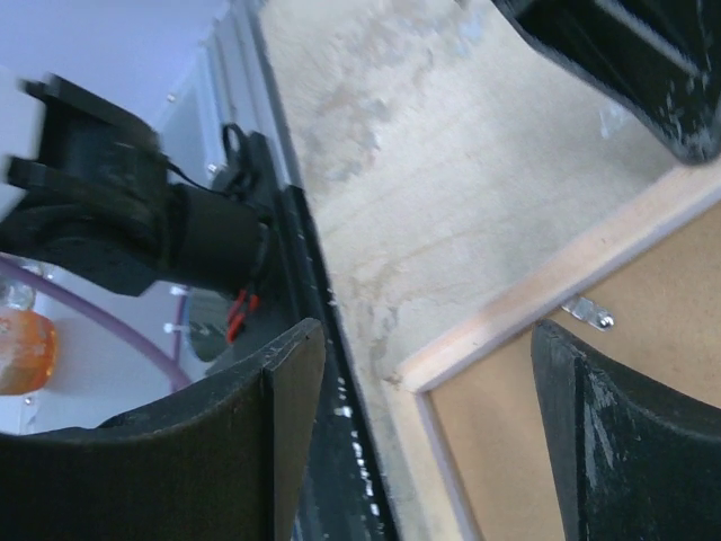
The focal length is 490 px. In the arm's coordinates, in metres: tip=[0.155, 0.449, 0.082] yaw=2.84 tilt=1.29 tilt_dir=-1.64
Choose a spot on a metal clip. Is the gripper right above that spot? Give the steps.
Metal clip: pixel (580, 307)
Where the gripper would land: (533, 354)
Offset right in the image ≈ 0.024 m
Offset up in the image ≈ 0.015 m
Image right, in the arm's axes = (cos(yaw), sin(yaw)) = (cos(2.84), sin(2.84)) = (-0.955, 0.297)
Image up, in the arm's axes = (-sin(yaw), cos(yaw)) = (-0.297, -0.955)
Move = offset right × image right + offset up × image up = 0.024 × (-0.955, 0.297) + 0.015 × (-0.297, -0.955) = (-0.027, -0.007) m
Goal = tip + move = (0.155, 0.449) + (-0.027, -0.007) = (0.128, 0.442) m
Distance to move = √((-0.027)² + (-0.007)²) = 0.028 m
Lined up (within 0.02 m)? 0.028 ≥ 0.02, so no
